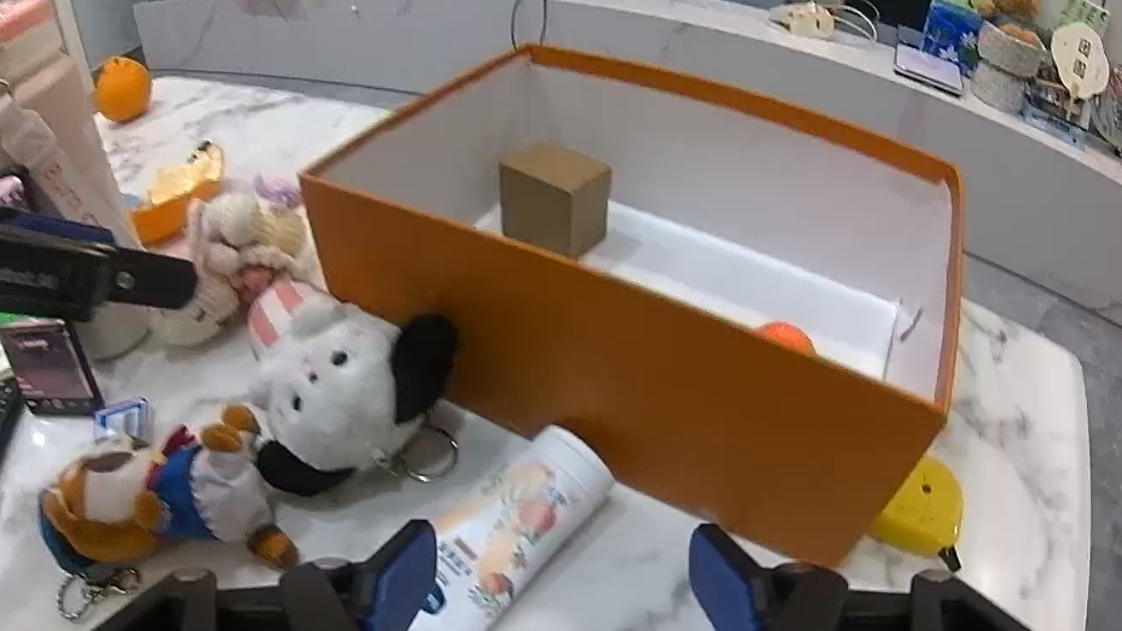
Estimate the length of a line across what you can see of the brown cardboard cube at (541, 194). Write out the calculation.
Real size ≈ 7.4 cm
Opposite edges: (499, 180), (607, 216)
Apparent size = √((607 − 499)² + (216 − 180)²) = 114 px
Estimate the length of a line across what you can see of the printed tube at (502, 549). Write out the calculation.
Real size ≈ 4.5 cm
Opposite edges: (455, 507), (534, 578)
Apparent size = √((534 − 455)² + (578 − 507)²) = 106 px
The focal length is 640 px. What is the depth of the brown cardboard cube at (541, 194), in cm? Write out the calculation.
Depth = focal length × real size / apparent size = 640 × 7.4 / 114 = 41.5 cm
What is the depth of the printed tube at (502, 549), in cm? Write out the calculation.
Depth = focal length × real size / apparent size = 640 × 4.5 / 106 = 27.2 cm
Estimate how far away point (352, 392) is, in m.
0.252
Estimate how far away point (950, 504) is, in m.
0.265
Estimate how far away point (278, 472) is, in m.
0.261
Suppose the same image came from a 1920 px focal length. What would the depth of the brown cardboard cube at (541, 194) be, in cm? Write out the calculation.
Depth = focal length × real size / apparent size = 1920 × 7.4 / 114 = 124.6 cm
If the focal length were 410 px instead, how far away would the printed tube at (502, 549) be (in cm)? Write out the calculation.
Depth = focal length × real size / apparent size = 410 × 4.5 / 106 = 17.4 cm
